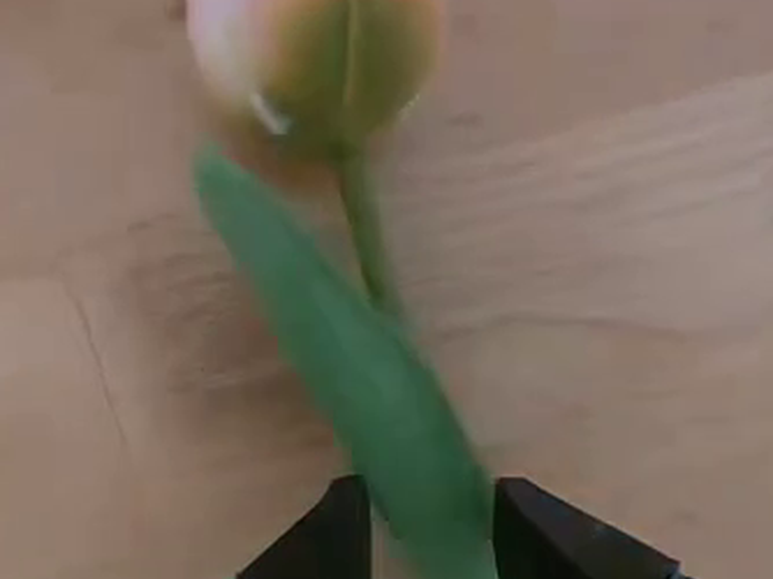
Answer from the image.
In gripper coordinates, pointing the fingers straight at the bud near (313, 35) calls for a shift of 1.6 centimeters left and 6.6 centimeters up.
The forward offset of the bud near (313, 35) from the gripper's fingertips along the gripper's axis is 1.6 centimeters.
